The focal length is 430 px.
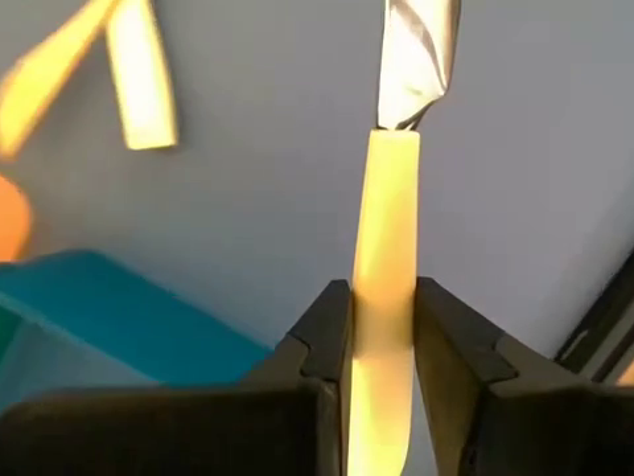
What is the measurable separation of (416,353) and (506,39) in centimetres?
14.9

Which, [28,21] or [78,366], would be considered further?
[78,366]

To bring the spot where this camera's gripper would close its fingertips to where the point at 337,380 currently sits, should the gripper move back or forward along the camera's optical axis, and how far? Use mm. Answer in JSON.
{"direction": "back", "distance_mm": 47}

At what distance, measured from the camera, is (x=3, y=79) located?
18.8 cm

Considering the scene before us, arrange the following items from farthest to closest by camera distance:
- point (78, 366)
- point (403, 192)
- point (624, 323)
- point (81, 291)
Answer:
point (78, 366) → point (624, 323) → point (81, 291) → point (403, 192)

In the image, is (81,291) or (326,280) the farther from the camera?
(326,280)

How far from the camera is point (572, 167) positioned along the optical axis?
185 millimetres

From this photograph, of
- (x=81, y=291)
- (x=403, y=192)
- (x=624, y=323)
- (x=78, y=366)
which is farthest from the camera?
(x=78, y=366)

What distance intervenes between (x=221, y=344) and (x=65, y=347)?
8.5cm

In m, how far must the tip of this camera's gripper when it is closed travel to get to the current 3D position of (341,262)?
0.092

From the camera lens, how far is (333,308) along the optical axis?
0.088 metres

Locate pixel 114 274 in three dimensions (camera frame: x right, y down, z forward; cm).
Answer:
(-9.1, 1.6, 19.6)

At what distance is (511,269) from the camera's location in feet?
0.649

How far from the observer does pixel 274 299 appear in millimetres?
206

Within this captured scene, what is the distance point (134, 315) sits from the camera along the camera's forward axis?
177mm

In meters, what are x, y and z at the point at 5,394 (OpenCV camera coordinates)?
(-0.158, 0.080, 0.224)

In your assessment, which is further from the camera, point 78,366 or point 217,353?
point 78,366

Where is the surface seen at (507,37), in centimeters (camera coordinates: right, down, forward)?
(8.1, -8.4, 17.4)

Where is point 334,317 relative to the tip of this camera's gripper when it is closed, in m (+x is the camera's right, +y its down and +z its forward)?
(-0.013, -0.003, -0.025)

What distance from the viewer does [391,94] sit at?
0.329ft

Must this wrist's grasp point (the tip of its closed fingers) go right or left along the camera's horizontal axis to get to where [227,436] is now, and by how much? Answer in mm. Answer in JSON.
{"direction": "left", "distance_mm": 24}

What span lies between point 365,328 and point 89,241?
160mm

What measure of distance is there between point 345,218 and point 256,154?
4.9 centimetres

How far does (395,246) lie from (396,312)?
15 mm

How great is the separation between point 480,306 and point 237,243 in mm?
120

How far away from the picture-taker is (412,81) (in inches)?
3.92

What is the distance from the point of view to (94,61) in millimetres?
184
